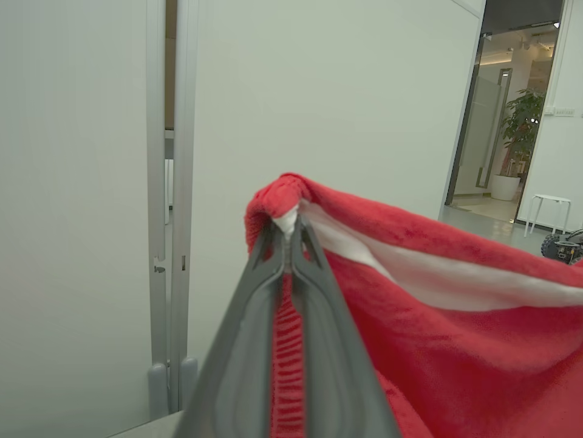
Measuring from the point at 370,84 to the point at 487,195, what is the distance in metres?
4.672

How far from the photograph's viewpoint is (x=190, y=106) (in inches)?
22.18

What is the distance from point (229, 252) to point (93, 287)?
0.281 metres

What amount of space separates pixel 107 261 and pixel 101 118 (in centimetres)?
27.1

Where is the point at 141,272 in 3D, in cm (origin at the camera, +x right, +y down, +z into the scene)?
(-31.2, 11.1, 60.7)

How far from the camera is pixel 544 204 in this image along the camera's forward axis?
11.125 ft

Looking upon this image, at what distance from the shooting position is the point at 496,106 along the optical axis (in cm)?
419.9

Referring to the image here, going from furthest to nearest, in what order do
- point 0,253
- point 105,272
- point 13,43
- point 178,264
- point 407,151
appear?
point 407,151
point 178,264
point 105,272
point 0,253
point 13,43

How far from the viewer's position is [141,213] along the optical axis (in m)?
0.574

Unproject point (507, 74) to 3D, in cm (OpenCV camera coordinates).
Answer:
(295.7, -197.2, 403.5)

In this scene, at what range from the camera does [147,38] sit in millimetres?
496

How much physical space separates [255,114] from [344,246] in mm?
589

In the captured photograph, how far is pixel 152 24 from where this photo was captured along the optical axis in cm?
49.3

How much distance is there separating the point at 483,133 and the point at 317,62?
462.8cm

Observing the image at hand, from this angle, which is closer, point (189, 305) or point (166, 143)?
point (166, 143)

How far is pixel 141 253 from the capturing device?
597mm

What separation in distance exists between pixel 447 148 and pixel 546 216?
3263 mm

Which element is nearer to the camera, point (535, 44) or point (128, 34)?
point (128, 34)

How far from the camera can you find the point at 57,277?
20.53 inches

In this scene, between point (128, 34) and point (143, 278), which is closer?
point (128, 34)

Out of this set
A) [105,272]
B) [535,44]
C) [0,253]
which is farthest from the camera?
[535,44]

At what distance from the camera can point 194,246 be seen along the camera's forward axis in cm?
64.6

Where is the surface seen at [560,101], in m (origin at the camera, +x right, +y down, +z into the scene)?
(2.912, -1.264, 3.190)
